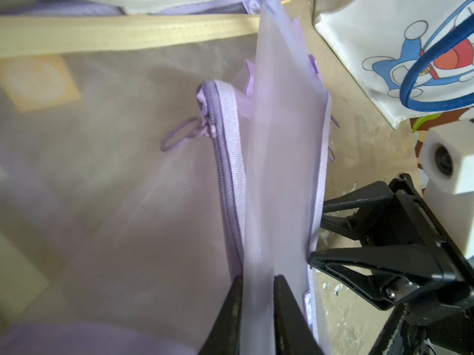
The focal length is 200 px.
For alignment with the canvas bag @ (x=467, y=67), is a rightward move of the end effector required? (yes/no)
Yes.

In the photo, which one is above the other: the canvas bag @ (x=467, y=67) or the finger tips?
The canvas bag @ (x=467, y=67) appears above the finger tips in the photo.

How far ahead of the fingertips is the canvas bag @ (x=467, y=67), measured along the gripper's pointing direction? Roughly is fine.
I'd say 25 cm.

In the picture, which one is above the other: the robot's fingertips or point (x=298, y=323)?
In the picture, the robot's fingertips are above point (x=298, y=323).

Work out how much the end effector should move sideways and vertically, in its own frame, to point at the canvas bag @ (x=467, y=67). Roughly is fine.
It's 29 cm to the right and 9 cm up in the gripper's frame.

